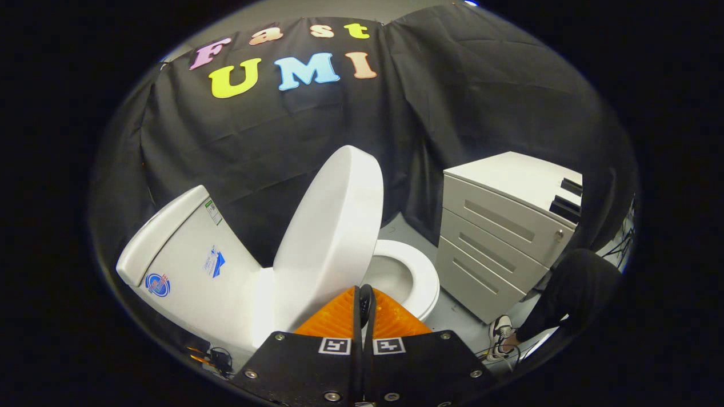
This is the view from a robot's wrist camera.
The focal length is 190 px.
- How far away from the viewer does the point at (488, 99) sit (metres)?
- The camera sees the point at (488, 99) at a depth of 0.614 m.
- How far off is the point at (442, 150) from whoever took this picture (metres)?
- The point at (442, 150) has a depth from the camera of 0.967 m.
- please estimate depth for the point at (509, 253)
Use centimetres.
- The camera is separated from the point at (509, 253) by 31.6 cm.
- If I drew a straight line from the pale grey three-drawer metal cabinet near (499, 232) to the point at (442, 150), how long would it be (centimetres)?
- In the real scene, the pale grey three-drawer metal cabinet near (499, 232) and the point at (442, 150) are separated by 77.2 cm, point to point.
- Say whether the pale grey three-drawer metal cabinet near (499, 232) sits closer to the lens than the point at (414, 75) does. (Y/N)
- Y
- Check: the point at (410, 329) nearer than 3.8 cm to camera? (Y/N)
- N
